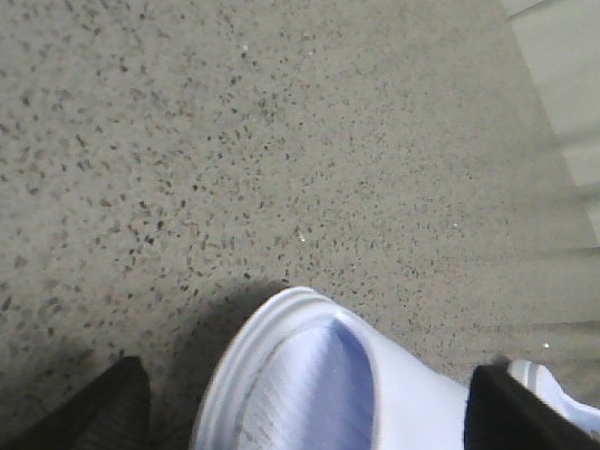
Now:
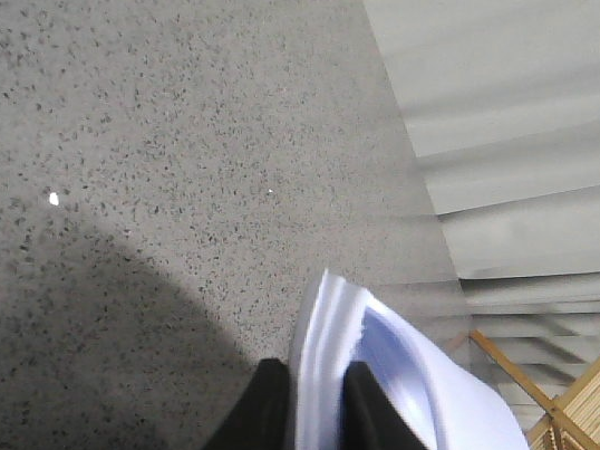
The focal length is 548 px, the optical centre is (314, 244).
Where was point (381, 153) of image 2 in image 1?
[545, 183]
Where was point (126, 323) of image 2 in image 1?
hidden
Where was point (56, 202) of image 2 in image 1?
[302, 236]
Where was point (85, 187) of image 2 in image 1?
[321, 222]
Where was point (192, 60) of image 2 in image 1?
[388, 103]
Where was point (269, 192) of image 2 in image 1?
[454, 225]
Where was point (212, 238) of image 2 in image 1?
[414, 270]
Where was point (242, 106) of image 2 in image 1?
[428, 143]
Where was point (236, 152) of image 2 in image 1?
[426, 186]
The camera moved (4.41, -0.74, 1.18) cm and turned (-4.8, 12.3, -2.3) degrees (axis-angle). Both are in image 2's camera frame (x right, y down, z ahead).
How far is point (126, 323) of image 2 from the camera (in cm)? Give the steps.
Match in image 1: hidden, so can't triangulate
Depth: about 23.2 cm
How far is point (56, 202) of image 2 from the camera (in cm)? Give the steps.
Match in image 1: (302, 236)
Lens distortion: small
With the camera's turn undone = (302, 236) rotated by (4.8, -12.3, 2.3) degrees = (183, 186)
Shift in x = 183 - 56 = 127 px
Pixels from centre = 183 - 314 = -131 px
Depth = (focal length * move right - pixels from centre * move ahead) / shift = (548 * 4.41 - (-131) * 1.18) / 127 = (2416.68 - (-154.58)) / 127 = 2571.26 / 127 = 20.2 cm
